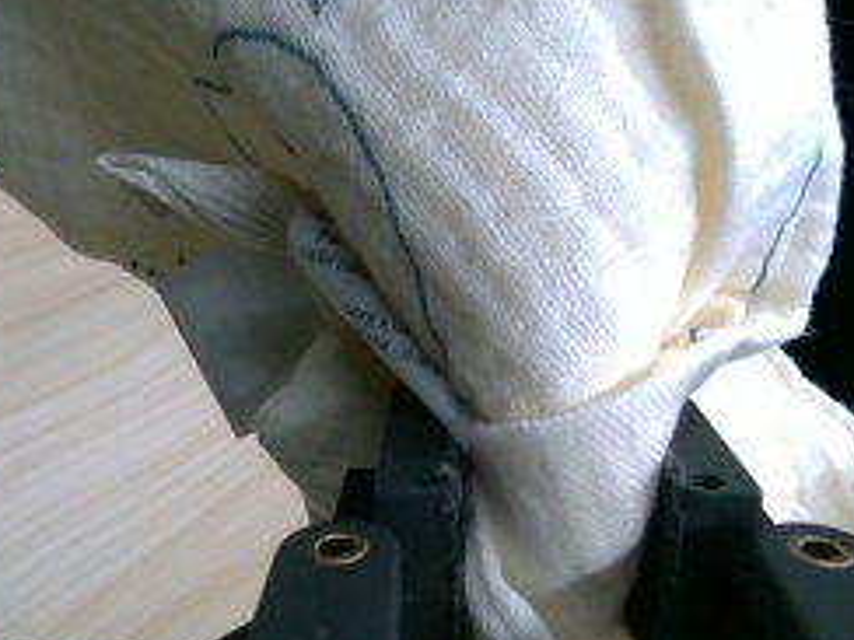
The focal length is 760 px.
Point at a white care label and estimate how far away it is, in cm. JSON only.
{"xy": [323, 257], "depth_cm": 8.5}
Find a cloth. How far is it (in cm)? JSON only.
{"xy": [495, 159], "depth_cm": 7.4}
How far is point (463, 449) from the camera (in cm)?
8.4
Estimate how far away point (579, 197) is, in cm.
7.5
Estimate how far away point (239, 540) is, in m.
0.320
